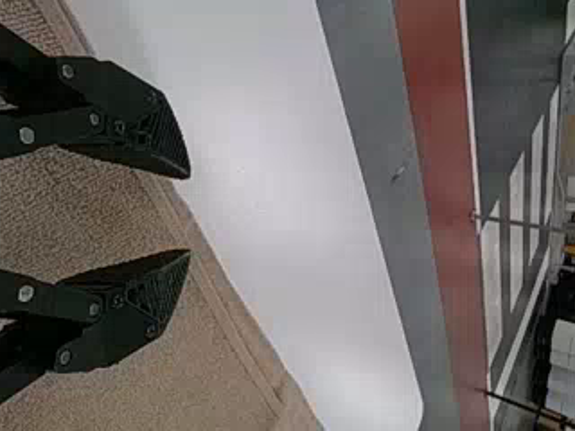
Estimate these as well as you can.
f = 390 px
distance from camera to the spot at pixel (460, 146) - 275.2 cm.
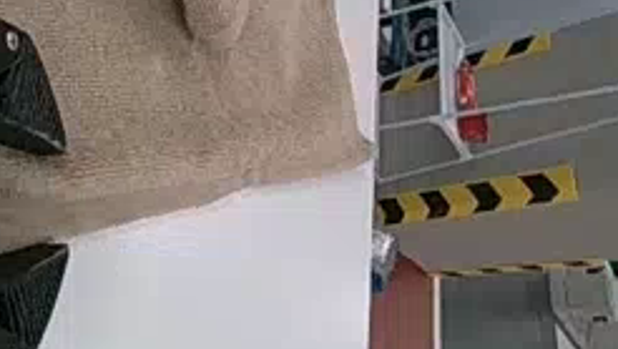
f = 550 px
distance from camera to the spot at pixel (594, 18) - 222.1 cm.
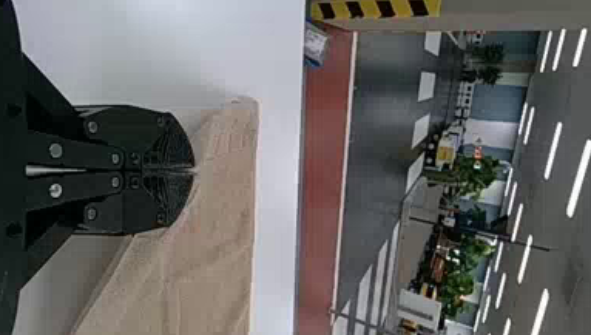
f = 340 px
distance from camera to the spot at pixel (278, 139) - 56.8 cm.
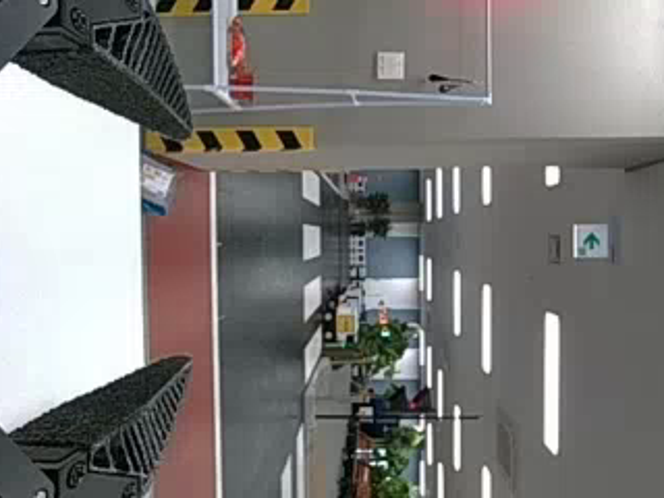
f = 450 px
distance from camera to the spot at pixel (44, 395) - 42.7 cm.
